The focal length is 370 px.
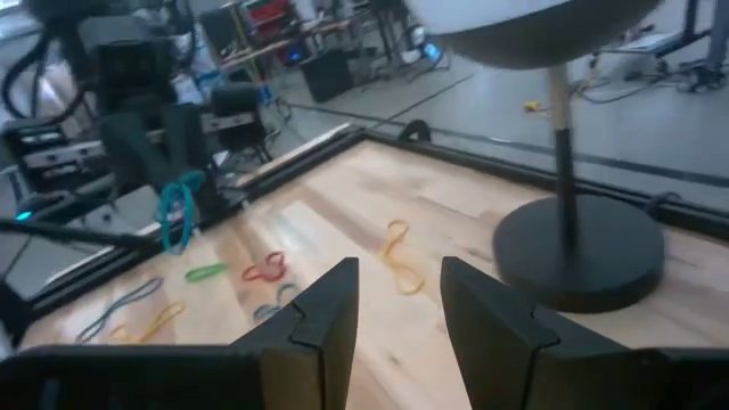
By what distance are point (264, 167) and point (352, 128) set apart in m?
0.235

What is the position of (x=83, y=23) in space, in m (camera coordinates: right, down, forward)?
(-0.222, -0.146, 0.287)

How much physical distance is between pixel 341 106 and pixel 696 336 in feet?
14.861

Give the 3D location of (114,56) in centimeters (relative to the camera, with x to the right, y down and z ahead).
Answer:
(-18.9, -11.5, 27.5)

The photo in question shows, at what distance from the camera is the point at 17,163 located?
259 millimetres

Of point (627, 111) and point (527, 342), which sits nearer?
point (527, 342)

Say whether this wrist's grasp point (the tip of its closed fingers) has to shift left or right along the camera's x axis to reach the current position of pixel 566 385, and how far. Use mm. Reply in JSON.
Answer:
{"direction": "right", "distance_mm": 18}

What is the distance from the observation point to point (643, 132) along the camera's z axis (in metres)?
2.122

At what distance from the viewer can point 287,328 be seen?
2.50 inches

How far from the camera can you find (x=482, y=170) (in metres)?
0.581

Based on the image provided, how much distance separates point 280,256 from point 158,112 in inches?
11.93

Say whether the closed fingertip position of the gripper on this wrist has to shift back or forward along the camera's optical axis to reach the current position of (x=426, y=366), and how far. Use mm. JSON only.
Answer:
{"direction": "forward", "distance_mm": 222}

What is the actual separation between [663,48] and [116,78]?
11.714 ft

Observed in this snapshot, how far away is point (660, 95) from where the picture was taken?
2422 millimetres

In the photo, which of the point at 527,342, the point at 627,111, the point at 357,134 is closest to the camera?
the point at 527,342

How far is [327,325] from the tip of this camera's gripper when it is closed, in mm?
47

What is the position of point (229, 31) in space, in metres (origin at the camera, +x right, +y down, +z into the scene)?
(-1.819, -2.368, 4.880)

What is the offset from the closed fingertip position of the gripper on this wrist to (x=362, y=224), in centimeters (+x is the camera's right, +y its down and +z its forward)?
(-1.5, 0.6, 45.3)

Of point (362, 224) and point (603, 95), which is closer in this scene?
point (362, 224)

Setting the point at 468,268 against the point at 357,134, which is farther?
the point at 357,134

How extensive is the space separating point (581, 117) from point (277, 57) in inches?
160.90

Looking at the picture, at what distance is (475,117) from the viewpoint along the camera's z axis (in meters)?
3.009

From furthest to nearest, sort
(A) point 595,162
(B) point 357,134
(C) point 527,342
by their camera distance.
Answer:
(A) point 595,162, (B) point 357,134, (C) point 527,342

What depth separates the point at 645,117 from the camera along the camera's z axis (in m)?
2.253

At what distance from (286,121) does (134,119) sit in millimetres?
4651

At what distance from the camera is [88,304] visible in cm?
62.8

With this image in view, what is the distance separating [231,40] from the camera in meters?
4.929
